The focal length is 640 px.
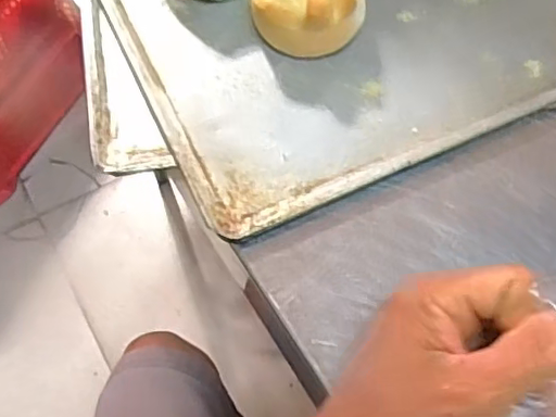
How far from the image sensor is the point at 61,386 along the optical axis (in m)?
1.020

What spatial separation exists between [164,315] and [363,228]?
781mm

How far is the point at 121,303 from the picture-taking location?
42.61 inches

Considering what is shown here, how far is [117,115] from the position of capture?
0.390 m

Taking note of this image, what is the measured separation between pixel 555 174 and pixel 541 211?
29mm

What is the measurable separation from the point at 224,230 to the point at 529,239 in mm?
174

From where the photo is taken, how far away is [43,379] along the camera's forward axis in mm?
1027

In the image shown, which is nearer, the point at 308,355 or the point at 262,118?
the point at 308,355

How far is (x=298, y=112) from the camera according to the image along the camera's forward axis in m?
0.394

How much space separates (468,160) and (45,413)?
0.848m

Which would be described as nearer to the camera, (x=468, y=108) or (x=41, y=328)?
(x=468, y=108)

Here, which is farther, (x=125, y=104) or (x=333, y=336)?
(x=125, y=104)

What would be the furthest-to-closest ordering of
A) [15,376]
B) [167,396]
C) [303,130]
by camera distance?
1. [15,376]
2. [167,396]
3. [303,130]

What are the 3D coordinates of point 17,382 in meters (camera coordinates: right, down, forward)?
(-0.409, 0.273, 1.027)

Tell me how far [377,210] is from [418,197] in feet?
0.087

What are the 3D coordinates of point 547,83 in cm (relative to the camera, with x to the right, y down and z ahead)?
(17.4, -8.1, 40.6)

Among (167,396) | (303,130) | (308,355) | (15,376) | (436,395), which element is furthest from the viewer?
(15,376)

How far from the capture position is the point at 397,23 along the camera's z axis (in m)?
0.425

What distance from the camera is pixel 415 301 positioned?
0.268m

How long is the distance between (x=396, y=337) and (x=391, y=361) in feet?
0.033

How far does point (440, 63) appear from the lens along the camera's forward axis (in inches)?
16.26

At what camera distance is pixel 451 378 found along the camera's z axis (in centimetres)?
24.4

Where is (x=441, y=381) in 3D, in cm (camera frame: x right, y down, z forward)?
(6.2, 6.5, 24.5)
